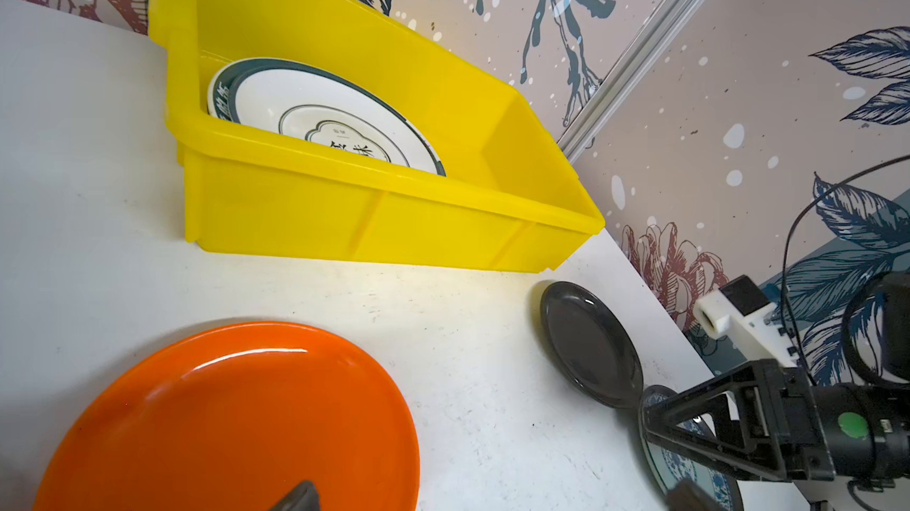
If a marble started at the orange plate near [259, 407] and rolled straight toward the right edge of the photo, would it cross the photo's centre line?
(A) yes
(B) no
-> A
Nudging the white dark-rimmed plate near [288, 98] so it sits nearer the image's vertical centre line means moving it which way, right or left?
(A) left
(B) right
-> B
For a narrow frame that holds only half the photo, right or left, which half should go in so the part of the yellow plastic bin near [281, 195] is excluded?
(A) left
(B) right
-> B
